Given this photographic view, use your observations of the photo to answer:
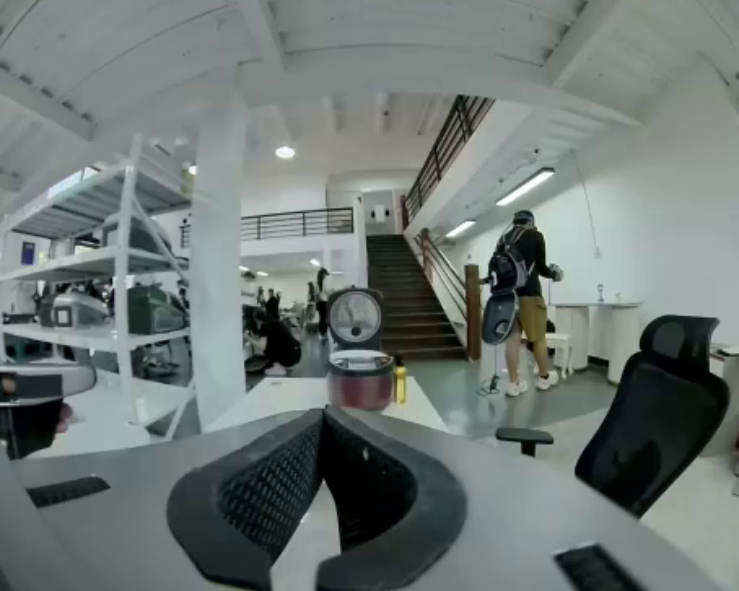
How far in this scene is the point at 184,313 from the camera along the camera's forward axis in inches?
46.53

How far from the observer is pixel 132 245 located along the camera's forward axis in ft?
2.81

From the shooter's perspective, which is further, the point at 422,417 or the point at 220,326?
the point at 220,326

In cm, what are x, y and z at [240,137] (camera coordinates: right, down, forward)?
(-85.2, -109.7, 134.4)

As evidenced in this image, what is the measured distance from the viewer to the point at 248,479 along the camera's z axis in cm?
5.7

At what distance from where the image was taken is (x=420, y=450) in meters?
0.07

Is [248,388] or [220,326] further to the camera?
[248,388]

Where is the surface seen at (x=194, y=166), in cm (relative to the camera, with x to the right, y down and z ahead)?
(-110.9, -84.9, 122.0)

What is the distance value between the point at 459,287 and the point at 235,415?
12.025 ft

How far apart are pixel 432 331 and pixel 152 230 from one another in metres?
3.67

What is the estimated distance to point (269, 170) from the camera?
6.26 metres

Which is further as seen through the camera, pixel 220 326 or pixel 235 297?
pixel 235 297

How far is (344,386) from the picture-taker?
31.24 inches

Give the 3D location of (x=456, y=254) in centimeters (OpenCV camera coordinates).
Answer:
(191.2, -87.5, 530.1)

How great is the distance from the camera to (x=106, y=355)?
1650mm

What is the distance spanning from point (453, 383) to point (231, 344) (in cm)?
227.4

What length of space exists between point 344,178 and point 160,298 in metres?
6.34

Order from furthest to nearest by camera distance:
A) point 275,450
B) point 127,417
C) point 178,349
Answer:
point 178,349 > point 127,417 > point 275,450

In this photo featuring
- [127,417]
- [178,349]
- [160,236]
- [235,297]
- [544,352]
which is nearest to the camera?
[127,417]

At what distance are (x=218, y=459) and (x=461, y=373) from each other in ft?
10.40

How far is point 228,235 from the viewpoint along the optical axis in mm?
1287

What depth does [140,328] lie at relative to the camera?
931mm

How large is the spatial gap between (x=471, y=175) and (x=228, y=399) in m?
3.62
